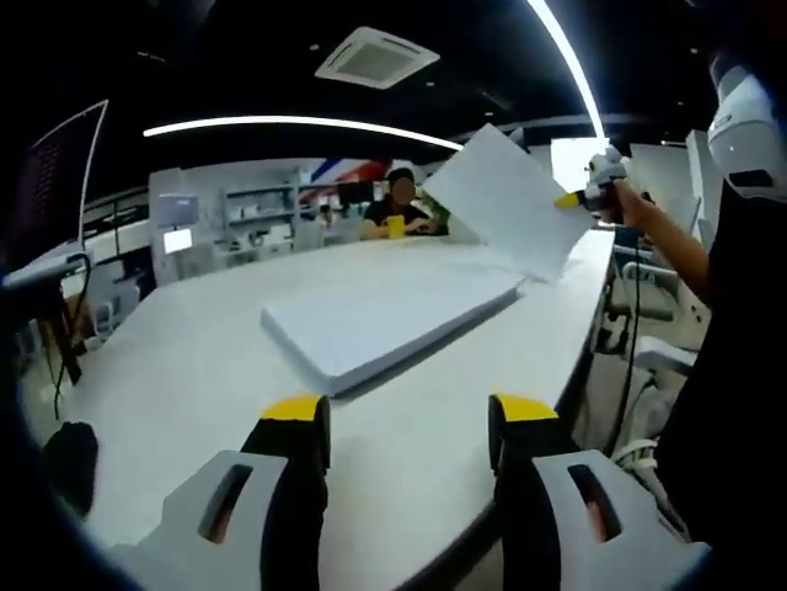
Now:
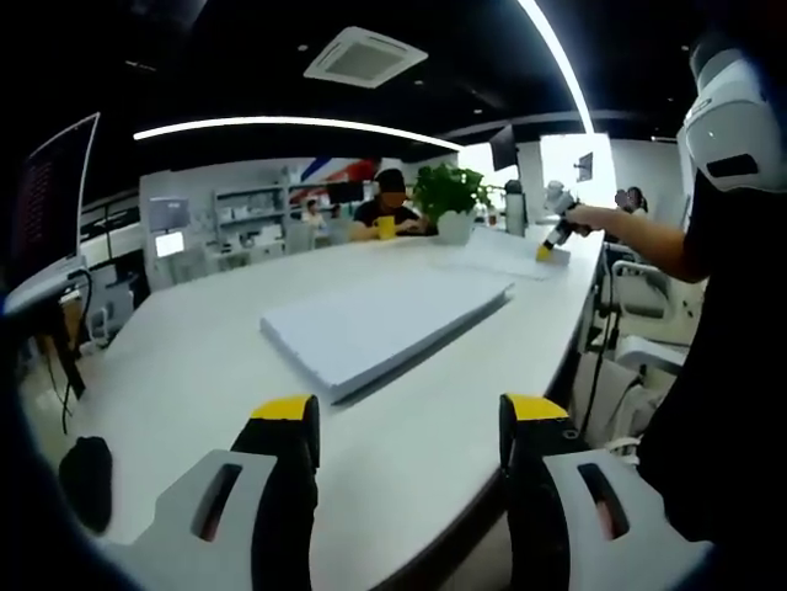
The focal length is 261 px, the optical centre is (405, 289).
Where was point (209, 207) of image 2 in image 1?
[218, 205]
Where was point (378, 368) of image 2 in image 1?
[381, 362]
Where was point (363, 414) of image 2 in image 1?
[363, 409]
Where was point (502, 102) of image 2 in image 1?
[513, 105]
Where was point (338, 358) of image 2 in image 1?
[339, 350]
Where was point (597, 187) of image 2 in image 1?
hidden
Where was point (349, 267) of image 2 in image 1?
[357, 264]
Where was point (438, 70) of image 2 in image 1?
[449, 72]
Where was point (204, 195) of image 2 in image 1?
[214, 193]
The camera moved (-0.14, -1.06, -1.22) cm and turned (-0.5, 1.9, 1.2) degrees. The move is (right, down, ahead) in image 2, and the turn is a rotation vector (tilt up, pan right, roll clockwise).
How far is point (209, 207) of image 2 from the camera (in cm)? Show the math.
Same point in image 1: (218, 205)
Lens distortion: too large to triangulate
Estimated depth: about 380.4 cm
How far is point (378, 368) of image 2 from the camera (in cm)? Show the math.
Same point in image 1: (381, 362)
Lens distortion: small
With the camera's turn undone = (381, 362) rotated by (0.5, -1.9, -1.2) degrees = (374, 360)
Shift in y = 360 - 368 = -8 px, too small to triangulate
Estimated depth: about 20.4 cm
